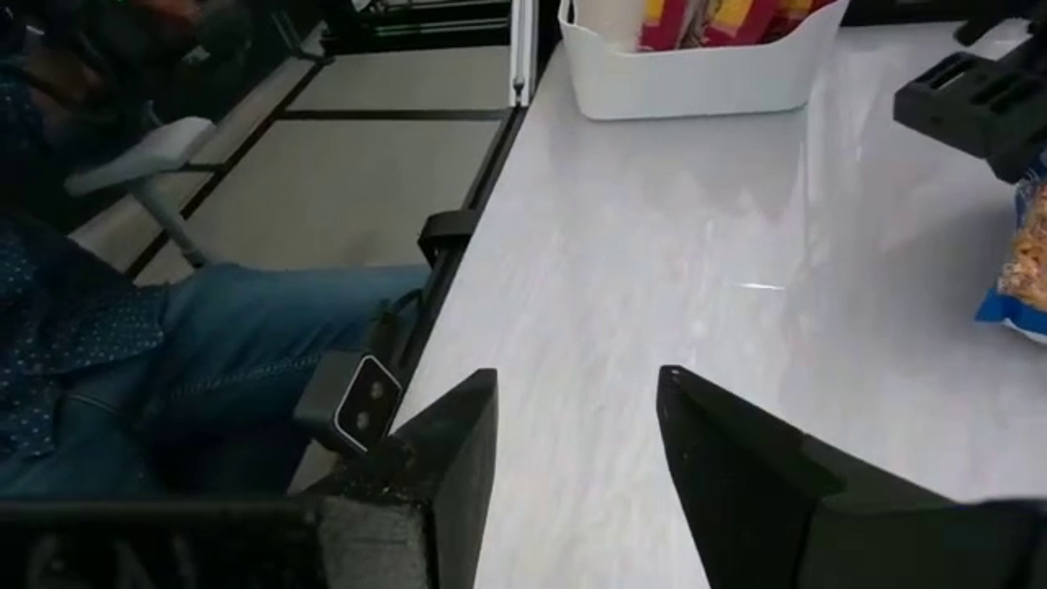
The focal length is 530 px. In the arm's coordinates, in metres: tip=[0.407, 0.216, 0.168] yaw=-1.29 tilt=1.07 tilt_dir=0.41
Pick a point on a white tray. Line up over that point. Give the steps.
White tray: pixel (704, 74)
Spot straight below the gripper: (638, 571)
Offset right in the picture ≈ 0.092 m
Offset up in the picture ≈ 0.310 m
Picture right, in the arm's axes = (cos(yaw), sin(yaw)) = (cos(-1.29), sin(-1.29)) = (0.277, -0.961)
Picture up, in the arm's axes = (-sin(yaw), cos(yaw)) = (0.961, 0.277)
Move = offset right · picture right + offset up · picture up = 0.092 · (0.277, -0.961) + 0.310 · (0.961, 0.277) = (0.323, -0.003) m
New position = tip + move = (0.407, 0.216) + (0.323, -0.003) = (0.730, 0.213) m
Distance to move = √(0.323² + (-0.003)²) = 0.323 m
Lined up before moving (within 0.02 m)? 0.323 ≥ 0.02, so no
